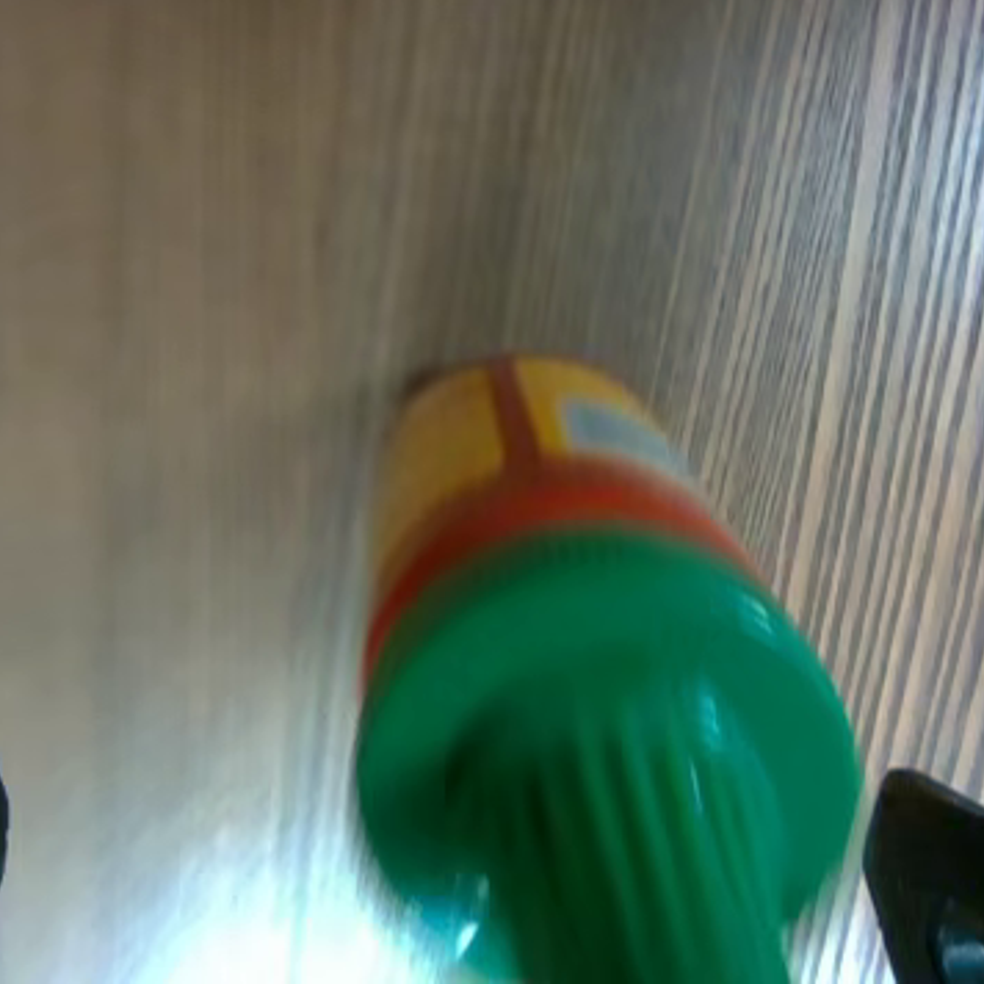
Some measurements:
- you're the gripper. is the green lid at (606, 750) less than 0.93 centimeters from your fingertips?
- nope
